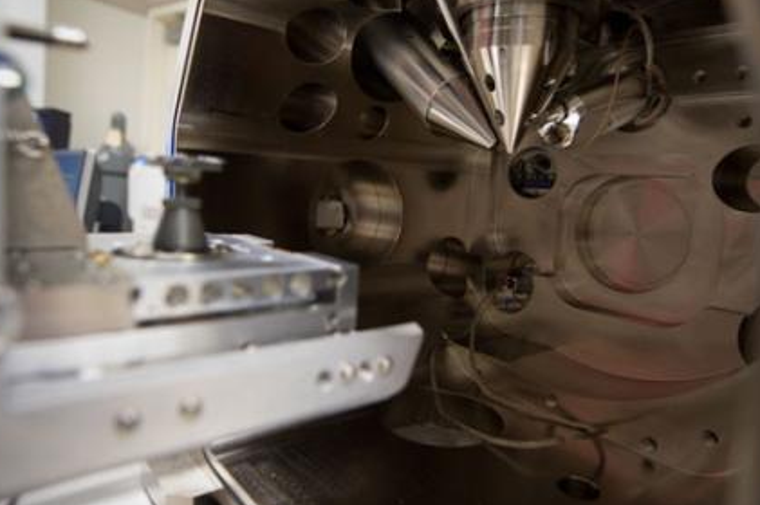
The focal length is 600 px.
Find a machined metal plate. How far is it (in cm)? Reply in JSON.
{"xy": [231, 280], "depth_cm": 26.7}
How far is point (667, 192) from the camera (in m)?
0.523
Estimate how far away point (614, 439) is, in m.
0.502
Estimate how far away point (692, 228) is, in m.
0.509
